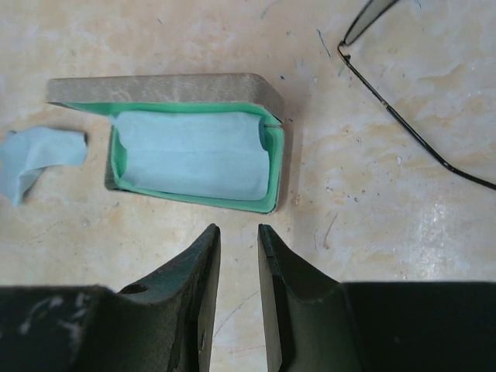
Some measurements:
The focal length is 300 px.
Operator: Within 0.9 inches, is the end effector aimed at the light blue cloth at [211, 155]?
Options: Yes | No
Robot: No
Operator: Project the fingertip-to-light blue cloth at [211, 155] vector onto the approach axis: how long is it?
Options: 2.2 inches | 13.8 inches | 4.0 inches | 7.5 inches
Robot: 4.0 inches
